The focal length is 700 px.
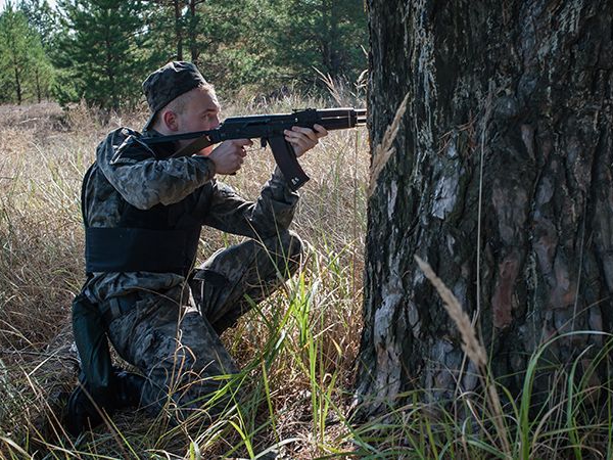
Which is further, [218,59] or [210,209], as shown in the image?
[218,59]

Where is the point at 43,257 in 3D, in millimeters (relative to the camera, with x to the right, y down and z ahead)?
(-1429, 147, 3864)

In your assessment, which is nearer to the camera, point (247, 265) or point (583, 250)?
point (583, 250)

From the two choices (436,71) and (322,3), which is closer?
(436,71)

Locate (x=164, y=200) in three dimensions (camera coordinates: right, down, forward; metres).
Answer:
(-0.53, -0.11, 2.63)

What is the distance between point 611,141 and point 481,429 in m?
0.77

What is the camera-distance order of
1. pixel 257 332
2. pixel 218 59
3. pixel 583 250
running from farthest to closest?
pixel 218 59 → pixel 257 332 → pixel 583 250

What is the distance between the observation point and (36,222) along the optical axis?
4424mm

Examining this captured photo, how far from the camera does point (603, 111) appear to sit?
167 centimetres

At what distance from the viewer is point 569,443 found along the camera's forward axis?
5.48 ft

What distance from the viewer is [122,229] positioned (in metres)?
2.72

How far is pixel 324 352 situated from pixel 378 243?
61 cm

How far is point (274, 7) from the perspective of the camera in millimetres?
20395

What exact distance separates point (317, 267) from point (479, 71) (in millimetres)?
1247

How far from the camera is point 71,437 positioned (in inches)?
99.3

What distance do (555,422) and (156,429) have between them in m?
1.23

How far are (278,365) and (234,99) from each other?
15085 millimetres

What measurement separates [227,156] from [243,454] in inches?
46.2

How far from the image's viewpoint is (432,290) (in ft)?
6.16

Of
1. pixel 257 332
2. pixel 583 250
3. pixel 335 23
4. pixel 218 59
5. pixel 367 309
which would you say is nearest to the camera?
pixel 583 250

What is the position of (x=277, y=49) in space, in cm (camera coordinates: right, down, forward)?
(-79, -493, 1911)

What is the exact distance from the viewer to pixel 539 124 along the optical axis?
1.69 metres

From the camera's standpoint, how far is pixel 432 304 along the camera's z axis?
187cm
